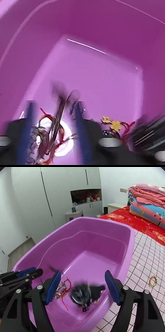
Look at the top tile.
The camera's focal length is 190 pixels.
Say whether the point at (x=108, y=65) is located less than 19 centimetres from the camera that shot this. Answer in JSON.

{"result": false}

Say whether the point at (x=45, y=103) is located less than 20 centimetres from the camera that shot this. Answer in JSON.

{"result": false}

Say whether the purple basin near (x=23, y=8) is located less than 40 centimetres from the camera that shot this. Answer in JSON.

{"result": true}

